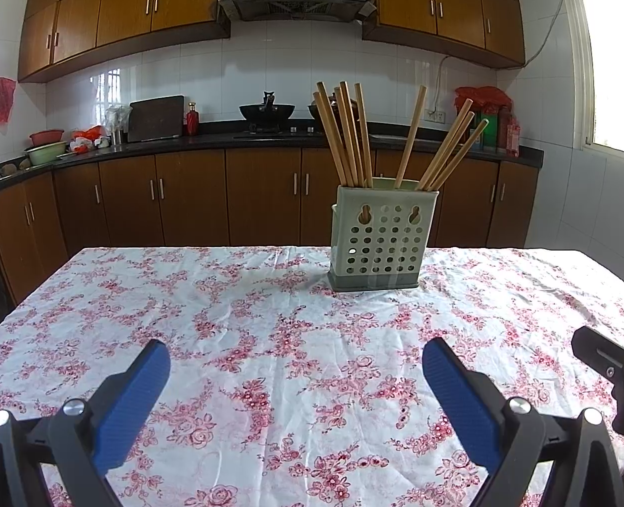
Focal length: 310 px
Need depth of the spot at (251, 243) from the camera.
1.62 m
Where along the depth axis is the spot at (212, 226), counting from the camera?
1.56 m
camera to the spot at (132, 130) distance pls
1.73 m
